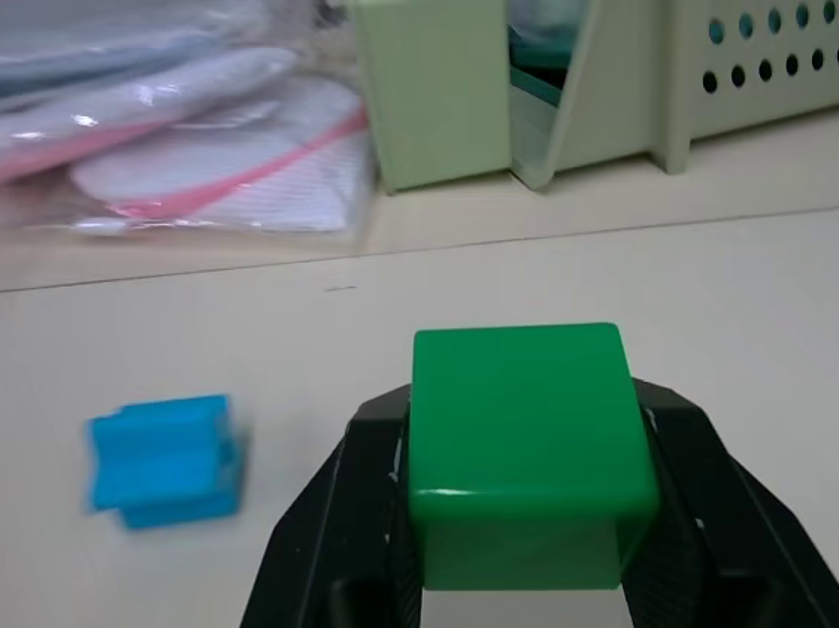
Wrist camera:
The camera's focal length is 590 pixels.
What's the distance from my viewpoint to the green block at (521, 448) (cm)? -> 6.9 cm
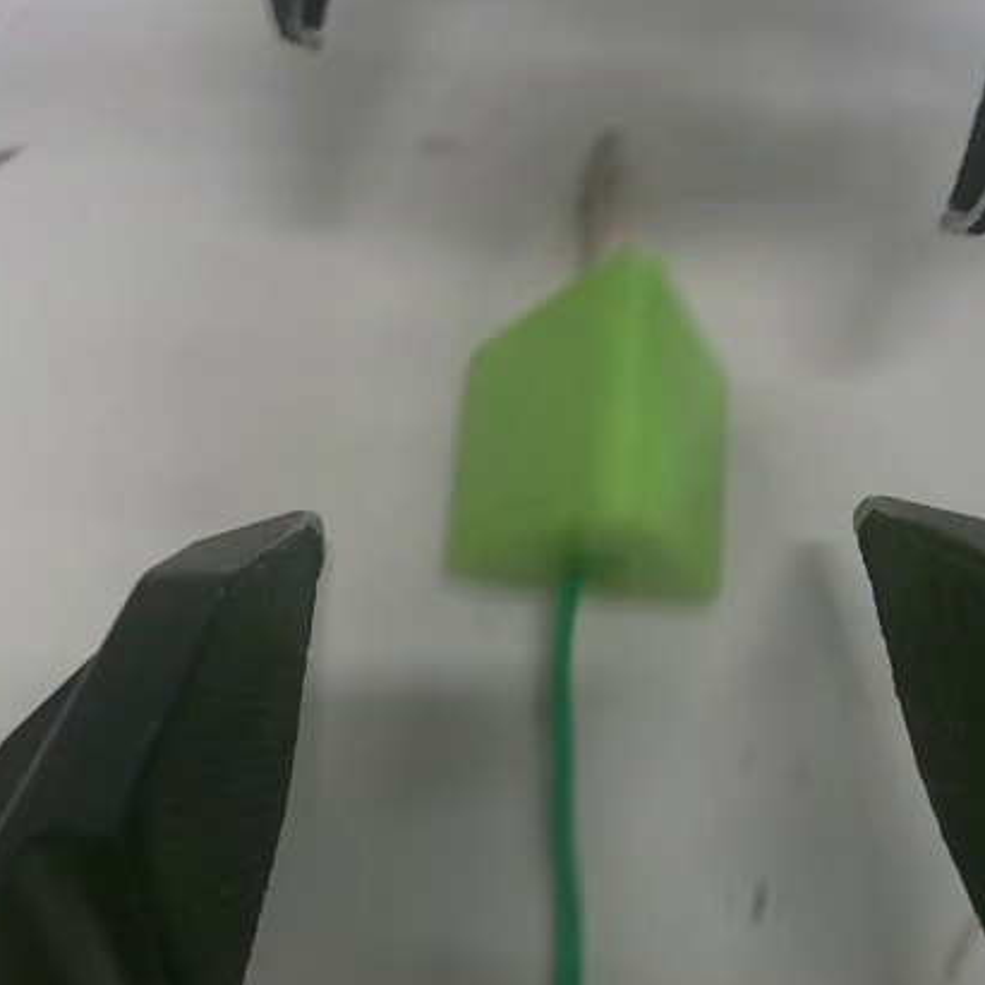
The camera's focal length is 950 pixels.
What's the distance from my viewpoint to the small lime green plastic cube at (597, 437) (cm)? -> 9.5 cm
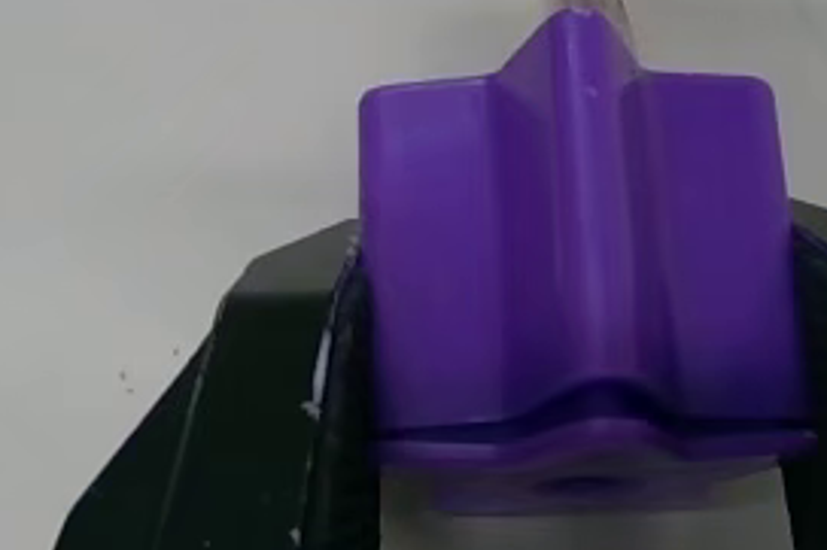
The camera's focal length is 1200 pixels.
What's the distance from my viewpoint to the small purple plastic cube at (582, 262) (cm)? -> 7.6 cm
